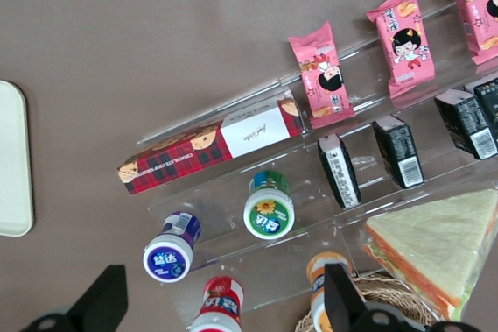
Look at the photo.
1. I'm trying to figure out which is closer to the gripper's fingertips, the plaid biscuit box seen at [210, 151] or the capped cups. Which is it?
capped cups
2. Which way along the left-right axis of the frame is the hand from the small black cartons seen at [399, 151]?
left
3. For reaching the capped cups, does the small black cartons seen at [399, 151] go up or down in the picture?
down
